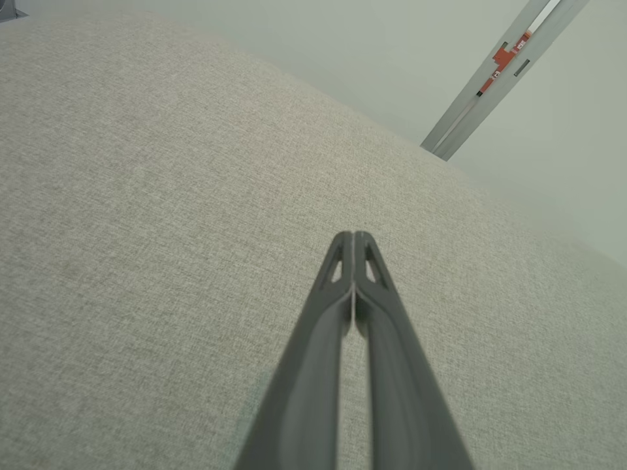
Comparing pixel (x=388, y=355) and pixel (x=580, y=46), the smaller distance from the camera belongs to pixel (x=388, y=355).
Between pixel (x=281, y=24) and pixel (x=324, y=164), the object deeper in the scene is pixel (x=281, y=24).
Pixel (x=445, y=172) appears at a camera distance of 39.5 cm.
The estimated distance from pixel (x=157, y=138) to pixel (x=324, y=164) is 13.3 cm.
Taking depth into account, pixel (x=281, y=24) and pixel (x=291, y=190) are 53.6 cm apart.
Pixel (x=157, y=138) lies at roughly 23.4 cm from the camera.
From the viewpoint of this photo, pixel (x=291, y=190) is 25.0 cm away.
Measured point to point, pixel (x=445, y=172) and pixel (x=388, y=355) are 37.9 cm apart.
